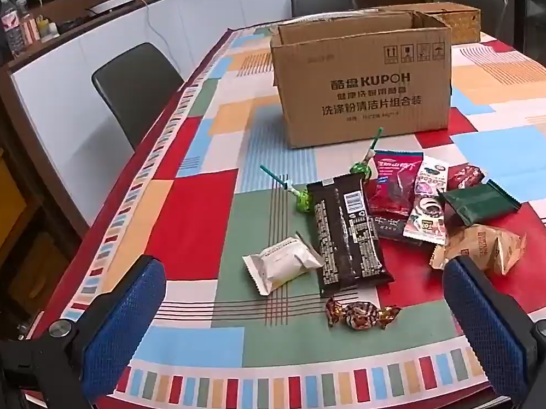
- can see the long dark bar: yes
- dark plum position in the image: no dark plum in this image
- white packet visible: yes
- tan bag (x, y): (483, 249)
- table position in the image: (527, 168)
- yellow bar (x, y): no yellow bar visible
